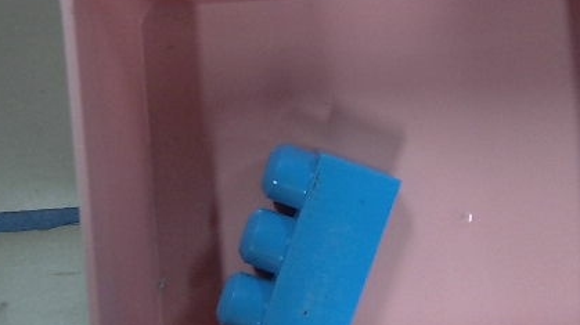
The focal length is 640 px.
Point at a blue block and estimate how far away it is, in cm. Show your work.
Pixel: (313, 253)
Opposite edges: (242, 236), (366, 280)
Apparent span = sqrt((366 - 242)**2 + (280 - 236)**2) = 132 px
Physical span ~ 5.8 cm
Depth = focal length * physical span / apparent span = 640 * 5.8 / 132 = 28.1 cm
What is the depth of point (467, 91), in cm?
31.7
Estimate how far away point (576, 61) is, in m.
0.317
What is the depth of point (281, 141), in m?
0.317
